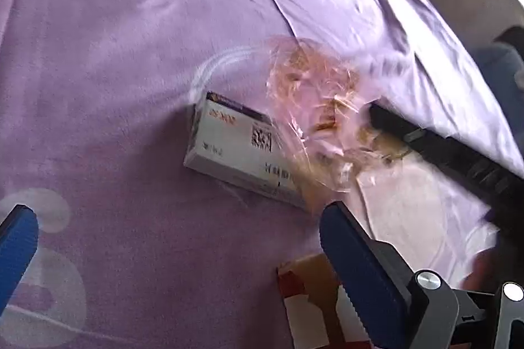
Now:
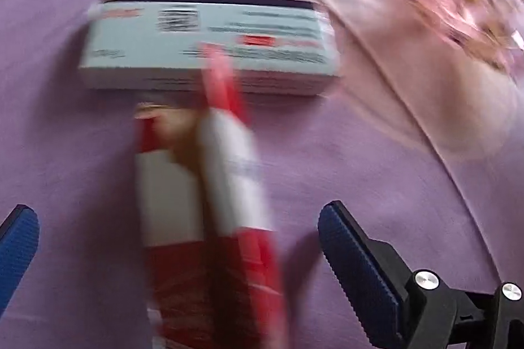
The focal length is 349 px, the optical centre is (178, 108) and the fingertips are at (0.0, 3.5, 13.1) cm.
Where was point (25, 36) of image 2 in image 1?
[123, 91]
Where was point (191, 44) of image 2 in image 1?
[271, 163]
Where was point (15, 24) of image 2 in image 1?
[112, 73]
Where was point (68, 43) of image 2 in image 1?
[165, 118]
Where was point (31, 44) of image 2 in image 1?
[128, 101]
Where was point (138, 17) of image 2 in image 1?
[235, 126]
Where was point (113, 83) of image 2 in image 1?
[205, 170]
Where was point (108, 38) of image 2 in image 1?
[211, 135]
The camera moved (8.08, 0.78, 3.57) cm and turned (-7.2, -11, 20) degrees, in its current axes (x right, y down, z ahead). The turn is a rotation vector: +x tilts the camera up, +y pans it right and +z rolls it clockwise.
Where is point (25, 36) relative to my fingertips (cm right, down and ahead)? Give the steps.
Match in image 1: (123, 91)
Lens distortion: too large to triangulate
Depth by eye ≈ 16.8 cm
Right of the camera ≈ -8.1 cm
Down from the camera ≈ -3.8 cm
Offset = (right, down, depth) − fingertips = (-8.1, -3.8, 16.8) − (0.0, 3.5, 13.1) = (-8.1, -7.3, 3.7) cm
Between the fingers? no
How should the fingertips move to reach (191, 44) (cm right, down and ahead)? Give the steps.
Match in image 1: (271, 163)
Lens distortion: small
Without the rotation = (271, 163) rotated by (7.2, 11, -20) degrees = (352, 72)
Disparity in x = 352 − 191 = 161 px
Pixels from centre = 352 − 178 = 174 px
Depth = (focal length × move right − pixels from centre × move ahead) ÷ disparity = (349 × 8.08 − 174 × 3.57) ÷ 161 = (2819.92 − 621.18) ÷ 161 = 2198.74 ÷ 161 = 13.7 cm
Right of the camera = (x − centre x) × depth ÷ focal length = (191 − 178) × 13.7 ÷ 349 = 0.5 cm
Down from the camera = (y − centre y) × depth ÷ focal length = (44 − 108) × 13.7 ÷ 349 = -2.5 cm
Offset = (right, down, depth) − fingertips = (0.5, -2.5, 13.7) − (0.0, 3.5, 13.1) = (0.5, -6.0, 0.6) cm
Between the fingers? no
